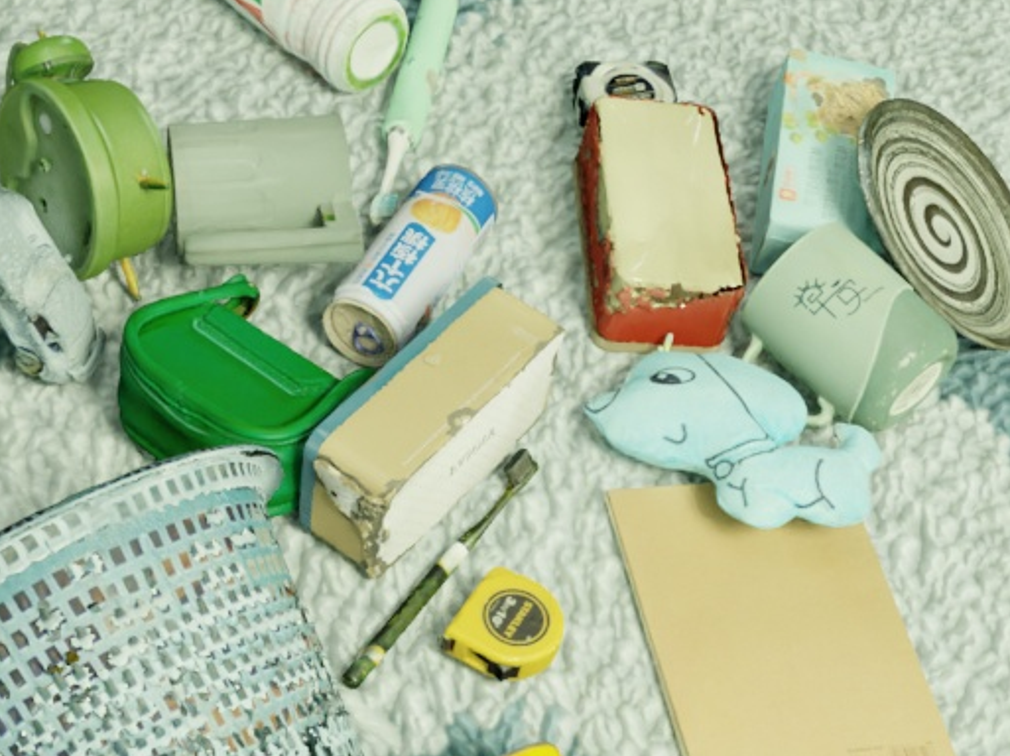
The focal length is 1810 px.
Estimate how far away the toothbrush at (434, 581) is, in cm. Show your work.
Edge pixels: (530, 454), (343, 684)
Actual size across the line of sight ≈ 16.1 cm
Size in the image = √((530 − 343)² + (684 − 454)²) = 296 px
Depth = focal length × actual size ÷ size in the image = 1810 × 16.1 ÷ 296 = 98.4 cm
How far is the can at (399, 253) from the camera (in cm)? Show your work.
Edge pixels: (480, 177), (343, 356)
Actual size across the line of sight ≈ 13.5 cm
Size in the image = √((480 − 343)² + (356 − 177)²) = 225 px
Depth = focal length × actual size ÷ size in the image = 1810 × 13.5 ÷ 225 = 108.6 cm
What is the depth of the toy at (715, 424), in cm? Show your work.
Edge pixels: (625, 375), (868, 515)
Actual size across the line of sight ≈ 16.1 cm
Size in the image = √((868 − 625)² + (515 − 375)²) = 280 px
Depth = focal length × actual size ÷ size in the image = 1810 × 16.1 ÷ 280 = 104.1 cm
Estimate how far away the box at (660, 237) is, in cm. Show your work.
Edge pixels: (660, 100), (683, 348)
Actual size across the line of sight ≈ 15.4 cm
Size in the image = √((683 − 660)² + (348 − 100)²) = 249 px
Depth = focal length × actual size ÷ size in the image = 1810 × 15.4 ÷ 249 = 111.9 cm
